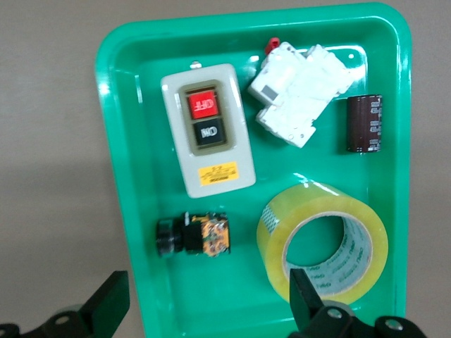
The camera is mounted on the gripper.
- To move the view from the dark capacitor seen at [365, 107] over to the white breaker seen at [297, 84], should the frame pan left or right?
[a] left
[b] right
- a
- Which half of the frame is the better place to drop a tool that must not touch the white breaker, right or left?
[a] left
[b] right
- a
- Were the dark capacitor dragged directly away from the gripper, would it drift right or left in this view?
[a] left
[b] right
- b
